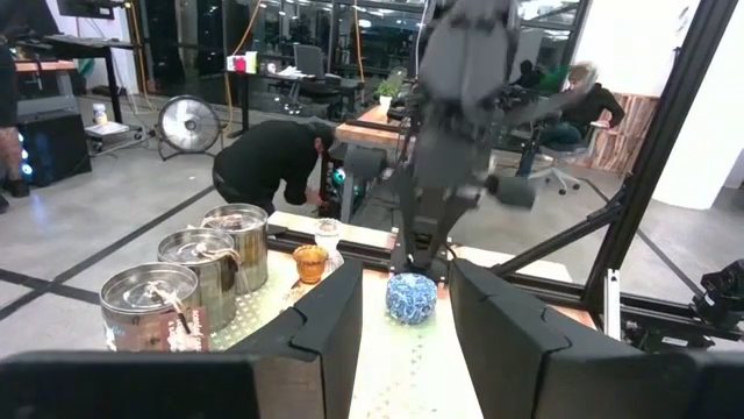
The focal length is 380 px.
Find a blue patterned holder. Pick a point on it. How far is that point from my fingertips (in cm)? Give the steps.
Where the fingertips would meet: at (409, 280), depth ≈ 11.0 cm
Blue patterned holder: at (412, 289), depth ≈ 46.5 cm
Forward = object depth - fingertip depth = 46.5 - 11.0 = 35.5 cm
Right of the fingertips ≈ 3.6 cm
Down from the fingertips ≈ 7.4 cm
Total distance = √(forward² + right² + down²) = √(35.5² + 3.6² + 7.4²) = 36.4 cm
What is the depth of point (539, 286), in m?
0.810
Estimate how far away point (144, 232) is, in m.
2.541
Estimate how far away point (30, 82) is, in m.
3.281
